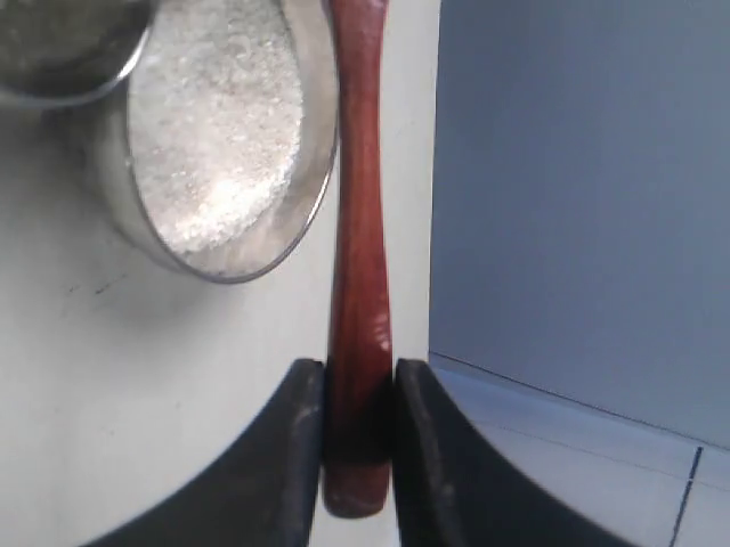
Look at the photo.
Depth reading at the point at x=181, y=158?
23cm

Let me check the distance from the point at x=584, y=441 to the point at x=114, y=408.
96cm

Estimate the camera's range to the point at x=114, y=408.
28cm

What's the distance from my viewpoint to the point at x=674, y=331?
89cm

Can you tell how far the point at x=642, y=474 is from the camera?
101cm

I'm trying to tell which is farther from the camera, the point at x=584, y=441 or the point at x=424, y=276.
the point at x=584, y=441

